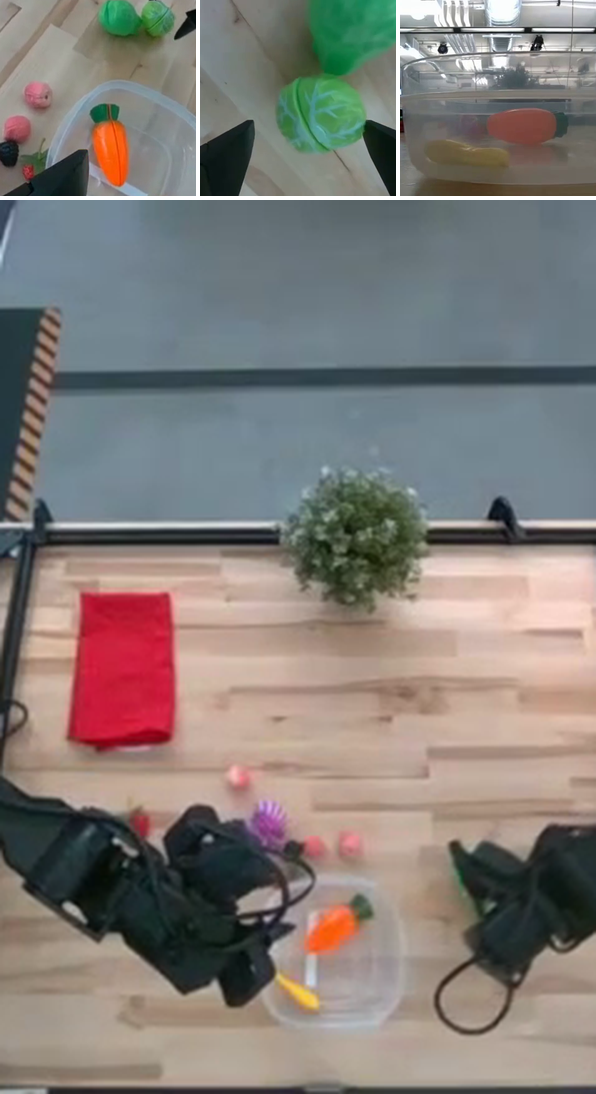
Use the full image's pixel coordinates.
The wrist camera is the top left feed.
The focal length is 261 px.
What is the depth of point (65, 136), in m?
0.27
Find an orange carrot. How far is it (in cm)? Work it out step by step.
Position in the image: (109, 147)
Edges: (106, 104), (114, 185)
Span in the image = sqrt((114 - 106)**2 + (185 - 104)**2) = 81 px
Real span ~ 8.9 cm
Depth = focal length * real span / span in the image = 261 * 8.9 / 81 = 28.7 cm
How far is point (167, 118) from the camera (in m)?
0.35
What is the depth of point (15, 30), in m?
0.34
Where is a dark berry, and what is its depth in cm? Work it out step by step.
Position in the image: (7, 153)
Edges: (7, 141), (7, 166)
Span in the image = 166 - 141 = 25 px
Real span ~ 2.7 cm
Depth = focal length * real span / span in the image = 261 * 2.7 / 25 = 28.2 cm
